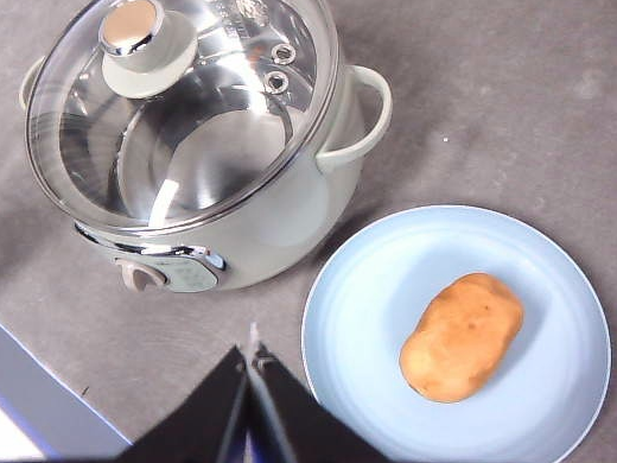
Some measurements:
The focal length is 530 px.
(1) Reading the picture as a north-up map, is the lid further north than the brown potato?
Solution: yes
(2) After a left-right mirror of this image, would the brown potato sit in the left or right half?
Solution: left
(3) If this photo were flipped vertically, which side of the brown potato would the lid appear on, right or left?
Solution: left
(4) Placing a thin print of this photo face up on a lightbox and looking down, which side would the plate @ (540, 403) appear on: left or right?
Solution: right
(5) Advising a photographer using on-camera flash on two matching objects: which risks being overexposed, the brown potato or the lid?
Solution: the brown potato
